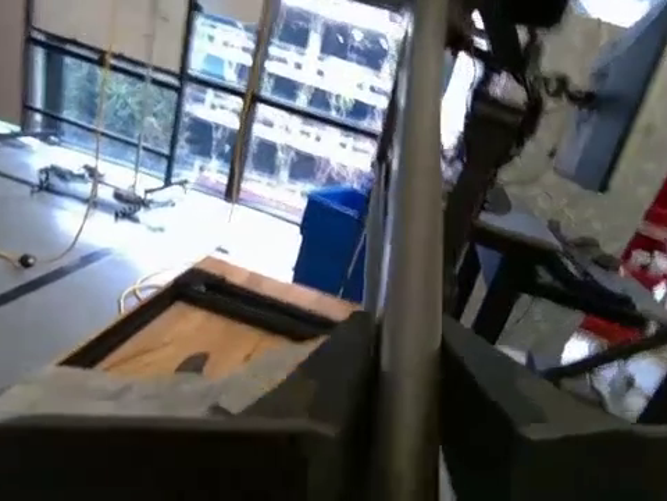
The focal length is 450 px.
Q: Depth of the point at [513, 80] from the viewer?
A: 521 millimeters from the camera.
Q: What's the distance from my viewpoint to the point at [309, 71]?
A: Depth: 3174 millimeters.
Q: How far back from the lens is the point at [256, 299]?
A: Roughly 749 millimeters from the viewpoint.
